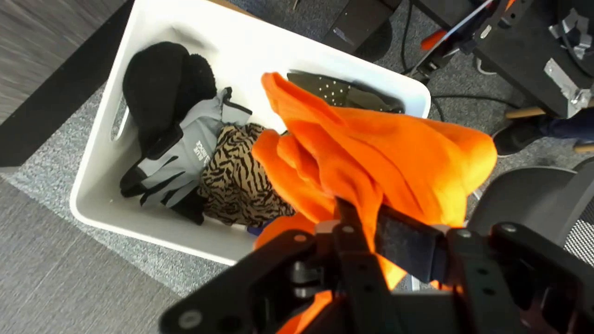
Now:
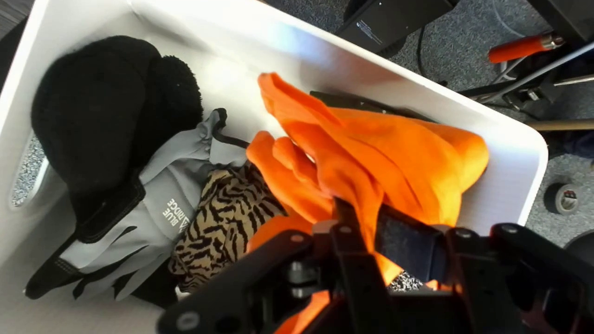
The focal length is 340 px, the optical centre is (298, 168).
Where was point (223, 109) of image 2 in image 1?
[230, 87]
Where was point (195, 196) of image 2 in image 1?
[213, 142]
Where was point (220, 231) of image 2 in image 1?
[229, 163]
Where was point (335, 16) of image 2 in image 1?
[328, 27]
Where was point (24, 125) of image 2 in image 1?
[119, 88]
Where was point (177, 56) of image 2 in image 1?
[199, 54]
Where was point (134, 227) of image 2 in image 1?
[177, 157]
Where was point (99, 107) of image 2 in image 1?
[157, 81]
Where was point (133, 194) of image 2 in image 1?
[176, 135]
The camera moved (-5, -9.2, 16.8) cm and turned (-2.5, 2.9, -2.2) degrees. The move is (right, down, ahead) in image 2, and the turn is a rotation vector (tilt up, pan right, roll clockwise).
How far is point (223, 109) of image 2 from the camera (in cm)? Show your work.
Same point in image 1: (230, 87)
Lens distortion: small
With the camera's turn undone = (230, 87) rotated by (2.5, -2.9, 2.2) degrees = (215, 67)
Disparity in y = 67 - 109 = -42 px
Pixels from centre = 67 - 168 = -101 px
Depth = (focal length × move down - pixels from centre × move ahead) / disparity = (340 × (-9.2) - (-101) × 16.8) / (-42) = (-3128 - (-1696.8)) / (-42) = -1431.2 / (-42) = 34.1 cm
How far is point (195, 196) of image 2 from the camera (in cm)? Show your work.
Same point in image 1: (213, 142)
Lens distortion: small
With the camera's turn undone = (213, 142) rotated by (2.5, -2.9, 2.2) degrees = (195, 123)
Disparity in y = 123 - 196 = -73 px
Pixels from centre = 123 - 168 = -45 px
Depth = (focal length × move down - pixels from centre × move ahead) / disparity = (340 × (-9.2) - (-45) × 16.8) / (-73) = (-3128 - (-756)) / (-73) = -2372 / (-73) = 32.5 cm
